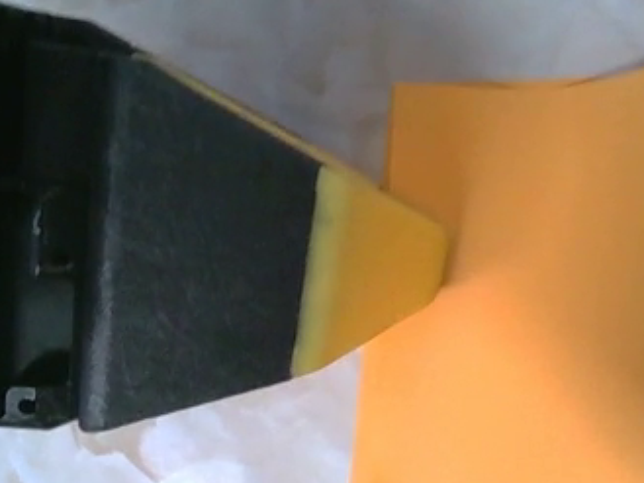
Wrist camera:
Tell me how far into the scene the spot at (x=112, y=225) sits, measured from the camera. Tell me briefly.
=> Roughly 11.6 centimeters.
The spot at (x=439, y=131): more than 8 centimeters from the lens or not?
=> yes
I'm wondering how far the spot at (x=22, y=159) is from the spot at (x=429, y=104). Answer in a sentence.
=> I'd say 7.8 centimeters.
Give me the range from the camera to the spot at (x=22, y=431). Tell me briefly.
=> Roughly 24.6 centimeters from the viewpoint.
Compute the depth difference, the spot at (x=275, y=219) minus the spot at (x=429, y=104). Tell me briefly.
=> Roughly -3.9 centimeters.
